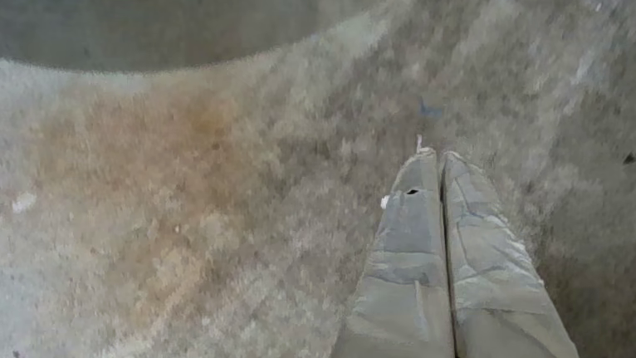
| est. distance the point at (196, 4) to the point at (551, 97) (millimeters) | 422 |
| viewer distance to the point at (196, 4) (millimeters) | 645 |
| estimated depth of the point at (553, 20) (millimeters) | 597 |
